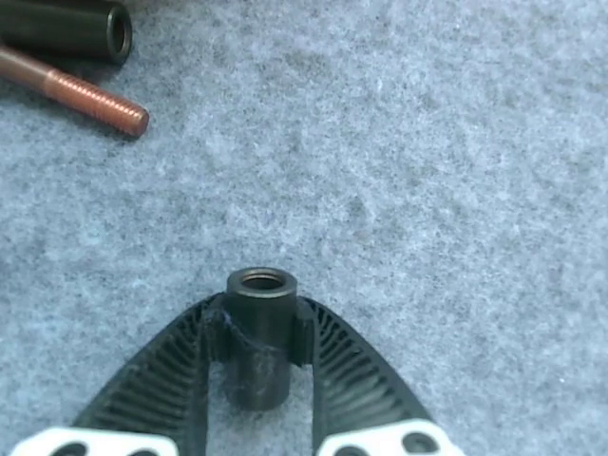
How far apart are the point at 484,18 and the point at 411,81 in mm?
33

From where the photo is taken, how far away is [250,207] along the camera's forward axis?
0.133 meters

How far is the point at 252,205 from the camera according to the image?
13.3cm

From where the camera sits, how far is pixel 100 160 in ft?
0.441

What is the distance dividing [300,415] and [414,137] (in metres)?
0.091

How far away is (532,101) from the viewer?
0.456 ft

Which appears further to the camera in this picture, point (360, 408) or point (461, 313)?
point (461, 313)

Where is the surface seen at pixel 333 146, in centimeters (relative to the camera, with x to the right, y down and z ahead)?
(0.7, -2.6, 13.6)

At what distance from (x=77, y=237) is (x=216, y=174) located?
0.046 metres

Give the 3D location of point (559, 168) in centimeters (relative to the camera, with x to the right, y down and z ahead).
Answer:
(7.8, -1.9, 13.6)

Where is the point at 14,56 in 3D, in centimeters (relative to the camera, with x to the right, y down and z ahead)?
(-9.0, -5.2, 12.9)

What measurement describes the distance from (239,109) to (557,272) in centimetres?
11.1

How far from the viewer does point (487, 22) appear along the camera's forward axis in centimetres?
14.3

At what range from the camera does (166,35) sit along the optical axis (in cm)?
14.1

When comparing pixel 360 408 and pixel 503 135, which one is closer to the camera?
pixel 360 408

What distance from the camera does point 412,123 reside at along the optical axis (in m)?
0.137

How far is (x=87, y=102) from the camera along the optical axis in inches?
5.07

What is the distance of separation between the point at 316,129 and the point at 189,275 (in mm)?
60

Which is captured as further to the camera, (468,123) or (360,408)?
(468,123)

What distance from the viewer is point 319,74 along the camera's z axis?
0.139 meters
